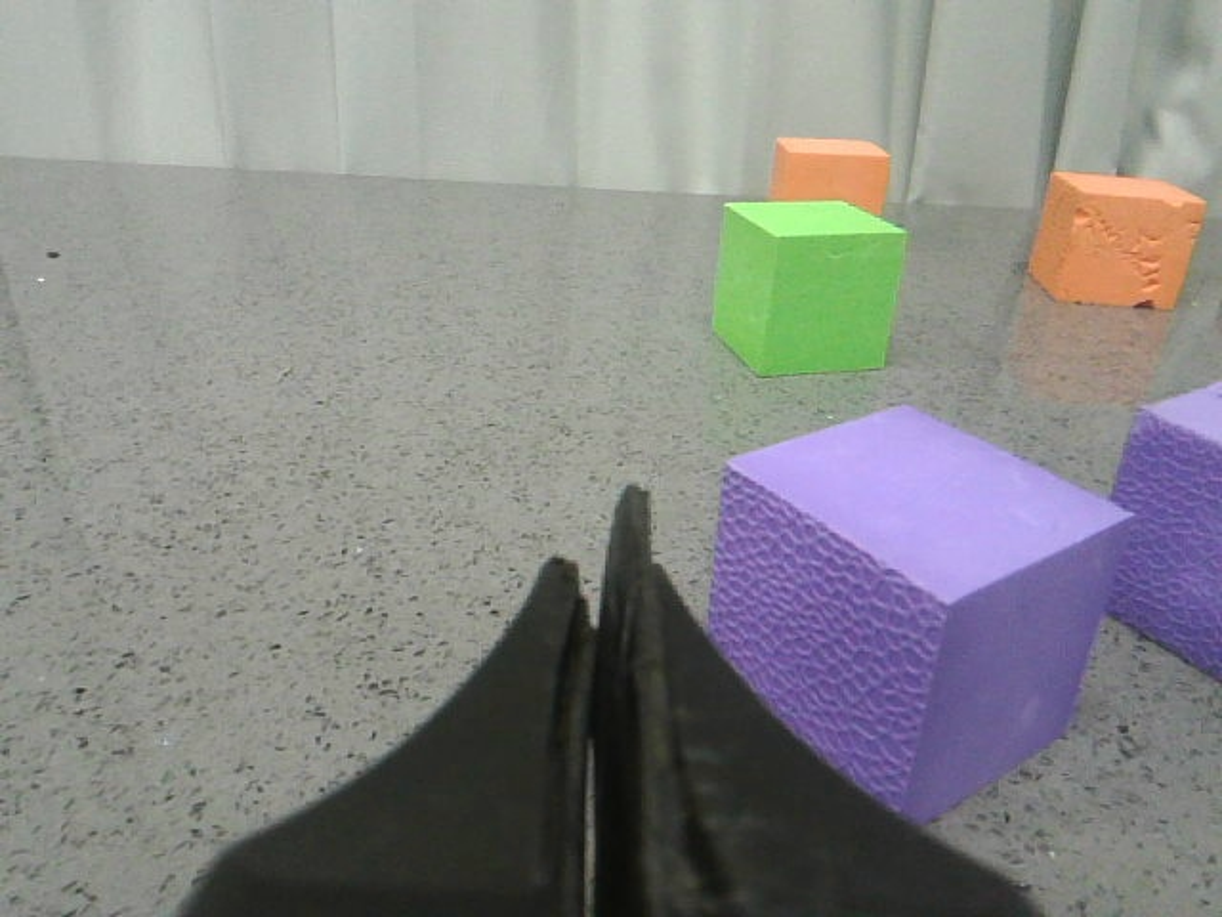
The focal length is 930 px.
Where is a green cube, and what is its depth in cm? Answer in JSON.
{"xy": [808, 268], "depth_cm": 38.5}
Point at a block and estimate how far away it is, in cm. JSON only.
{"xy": [913, 581], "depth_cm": 16.6}
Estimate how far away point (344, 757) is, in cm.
20.0
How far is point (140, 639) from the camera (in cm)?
23.2
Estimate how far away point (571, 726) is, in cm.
9.0
